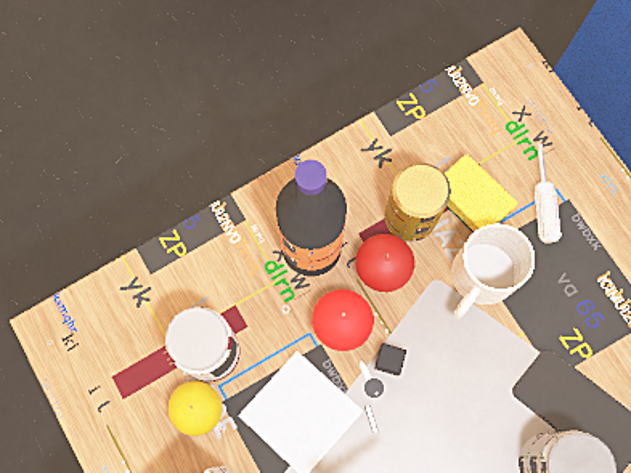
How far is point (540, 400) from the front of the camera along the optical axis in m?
1.055

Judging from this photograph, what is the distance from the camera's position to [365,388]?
106.1cm

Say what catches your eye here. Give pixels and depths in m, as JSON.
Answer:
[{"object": "jar", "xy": [567, 465], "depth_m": 0.919}, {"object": "screwdriver", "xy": [546, 204], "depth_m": 1.098}, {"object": "block", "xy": [390, 359], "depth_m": 1.043}]

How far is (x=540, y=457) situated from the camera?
3.106ft

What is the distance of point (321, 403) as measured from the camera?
3.462 ft

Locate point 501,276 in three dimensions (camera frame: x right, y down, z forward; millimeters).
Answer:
(227, 49, 1095)

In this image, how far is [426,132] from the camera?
114.5 cm

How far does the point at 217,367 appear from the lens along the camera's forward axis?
95.6cm

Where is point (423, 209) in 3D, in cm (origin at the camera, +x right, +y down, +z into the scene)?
(12.0, -3.1, 99.3)

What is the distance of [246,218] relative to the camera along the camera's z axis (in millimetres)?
1116

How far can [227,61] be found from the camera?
6.336ft

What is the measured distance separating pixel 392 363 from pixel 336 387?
0.248ft

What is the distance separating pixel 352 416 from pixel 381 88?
1.024 metres
